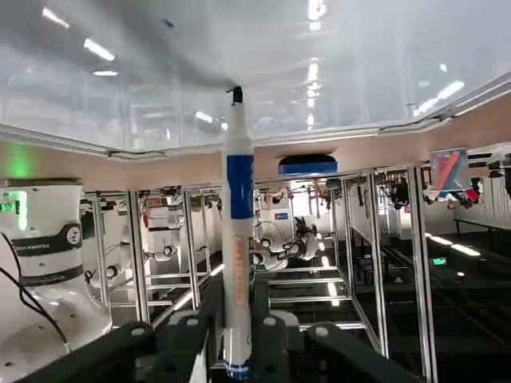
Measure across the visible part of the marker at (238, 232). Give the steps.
Actual size ≈ 1.3 cm
Edges: (223, 232), (252, 233)
Size in pixels = √((252 − 223)² + (233 − 232)²) = 29 px
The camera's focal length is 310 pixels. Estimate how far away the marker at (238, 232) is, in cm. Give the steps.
Distance from the camera = focal length × actual size / size in pixels = 310 × 1.3 / 29 = 13.9 cm
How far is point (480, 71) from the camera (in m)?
0.153
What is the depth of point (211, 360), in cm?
11.8
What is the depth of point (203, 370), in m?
0.105
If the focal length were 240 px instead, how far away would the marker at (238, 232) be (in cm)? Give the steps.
Distance from the camera = focal length × actual size / size in pixels = 240 × 1.3 / 29 = 10.8 cm
